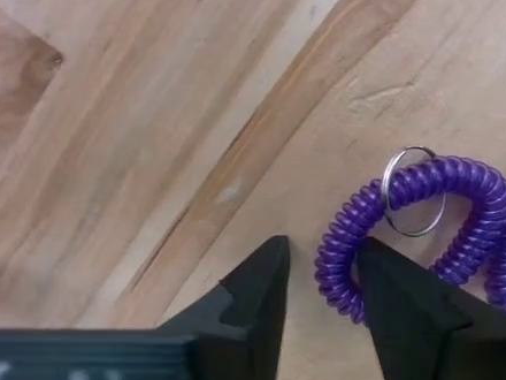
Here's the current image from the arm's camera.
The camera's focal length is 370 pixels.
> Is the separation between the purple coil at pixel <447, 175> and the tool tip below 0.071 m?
Yes
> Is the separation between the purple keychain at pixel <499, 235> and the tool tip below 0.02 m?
No
